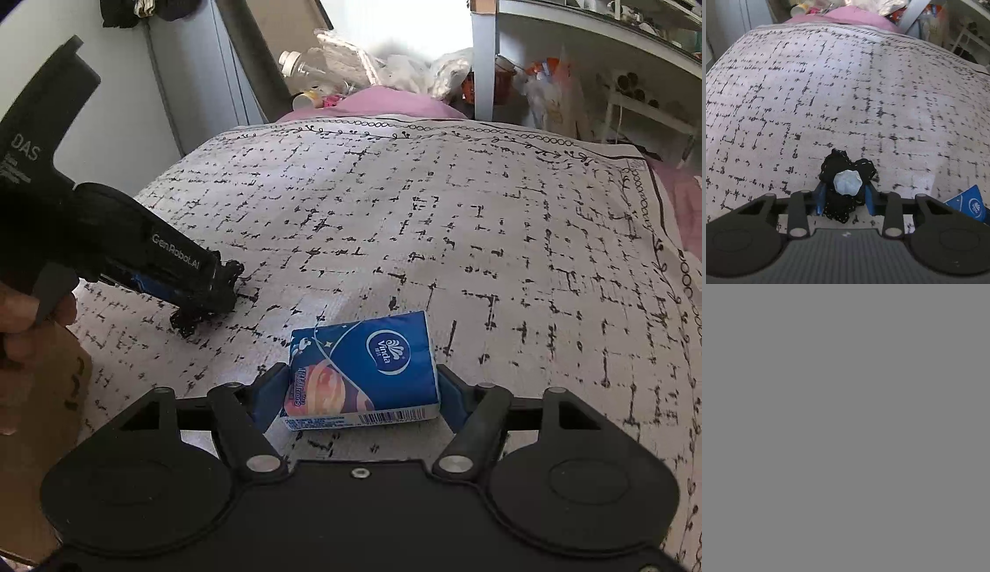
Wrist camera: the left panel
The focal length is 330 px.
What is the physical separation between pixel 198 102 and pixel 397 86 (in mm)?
1044

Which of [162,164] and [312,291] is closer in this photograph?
[312,291]

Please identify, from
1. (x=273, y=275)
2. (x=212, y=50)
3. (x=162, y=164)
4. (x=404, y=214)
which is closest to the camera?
(x=273, y=275)

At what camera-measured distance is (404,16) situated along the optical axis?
695 mm

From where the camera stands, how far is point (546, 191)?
27.5cm

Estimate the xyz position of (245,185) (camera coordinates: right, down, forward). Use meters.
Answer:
(-0.145, -0.131, 0.378)

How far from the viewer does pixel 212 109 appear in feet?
3.767

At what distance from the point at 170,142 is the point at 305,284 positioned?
158.2cm

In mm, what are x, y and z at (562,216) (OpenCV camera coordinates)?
(179, -65, 247)

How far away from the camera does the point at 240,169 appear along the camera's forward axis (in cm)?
40.8

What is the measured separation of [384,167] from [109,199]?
0.301 metres

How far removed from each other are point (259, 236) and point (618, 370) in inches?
12.02

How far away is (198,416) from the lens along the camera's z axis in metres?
0.079

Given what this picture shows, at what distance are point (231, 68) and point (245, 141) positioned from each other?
0.844 meters

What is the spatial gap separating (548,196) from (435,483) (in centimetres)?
30.3

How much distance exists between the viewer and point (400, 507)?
4.6 centimetres

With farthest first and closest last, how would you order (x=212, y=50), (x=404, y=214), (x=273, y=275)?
(x=212, y=50) → (x=404, y=214) → (x=273, y=275)

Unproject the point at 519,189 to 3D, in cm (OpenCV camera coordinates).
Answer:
(15.5, -9.8, 28.3)

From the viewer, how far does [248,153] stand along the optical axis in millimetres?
439

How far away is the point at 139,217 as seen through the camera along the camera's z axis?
0.108 meters

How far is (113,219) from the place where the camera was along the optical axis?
0.102 meters

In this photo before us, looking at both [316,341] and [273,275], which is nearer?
[316,341]

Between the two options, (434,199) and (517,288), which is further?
(434,199)
